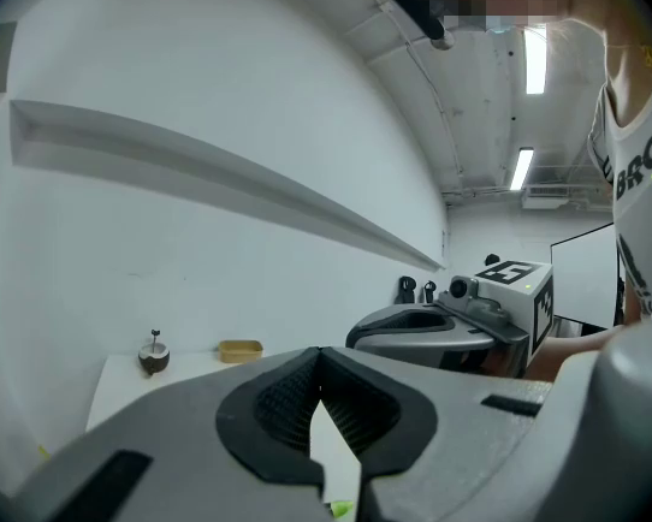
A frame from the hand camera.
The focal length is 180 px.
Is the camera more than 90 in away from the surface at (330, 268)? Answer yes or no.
No.
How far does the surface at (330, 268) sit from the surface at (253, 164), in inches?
About 29.8 in.
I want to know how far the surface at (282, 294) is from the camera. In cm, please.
About 90.2 cm.
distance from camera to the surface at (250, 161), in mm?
About 600 mm.
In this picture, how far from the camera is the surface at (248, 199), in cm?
About 75.3 cm.
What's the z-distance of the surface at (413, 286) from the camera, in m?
About 2.172 m.
